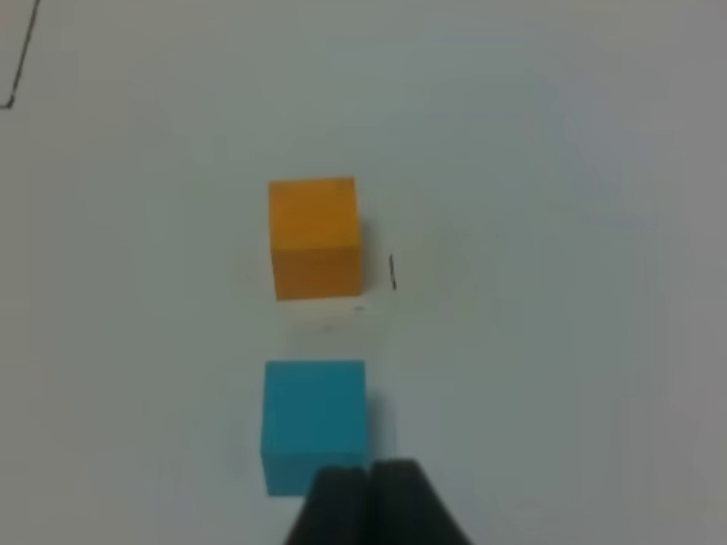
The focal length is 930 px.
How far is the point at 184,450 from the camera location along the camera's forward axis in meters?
0.382

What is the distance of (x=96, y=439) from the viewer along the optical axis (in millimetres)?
385

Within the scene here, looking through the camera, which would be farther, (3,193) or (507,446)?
(3,193)

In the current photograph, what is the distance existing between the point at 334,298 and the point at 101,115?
0.581 ft

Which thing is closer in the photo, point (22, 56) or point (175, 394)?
point (175, 394)

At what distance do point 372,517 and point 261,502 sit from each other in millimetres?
278

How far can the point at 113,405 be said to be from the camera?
395 mm

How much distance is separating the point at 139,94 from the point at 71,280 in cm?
12.8

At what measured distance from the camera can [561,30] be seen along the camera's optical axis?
0.547m

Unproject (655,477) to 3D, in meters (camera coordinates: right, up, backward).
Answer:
(0.115, -0.081, -0.374)

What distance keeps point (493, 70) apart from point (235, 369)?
23.5 centimetres

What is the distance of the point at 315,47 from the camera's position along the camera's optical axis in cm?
53.8

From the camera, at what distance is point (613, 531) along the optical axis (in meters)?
0.361

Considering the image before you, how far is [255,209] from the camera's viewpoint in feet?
1.522

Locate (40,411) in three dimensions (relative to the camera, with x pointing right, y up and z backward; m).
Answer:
(-0.138, -0.059, -0.393)

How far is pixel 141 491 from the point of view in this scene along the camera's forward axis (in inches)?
14.61

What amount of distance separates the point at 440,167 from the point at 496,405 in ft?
0.460

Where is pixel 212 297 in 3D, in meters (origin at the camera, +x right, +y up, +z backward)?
(-0.071, -0.012, -0.430)

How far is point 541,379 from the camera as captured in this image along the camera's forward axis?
15.87 inches

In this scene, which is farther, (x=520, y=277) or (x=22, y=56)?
(x=22, y=56)

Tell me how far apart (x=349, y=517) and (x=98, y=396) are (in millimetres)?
321
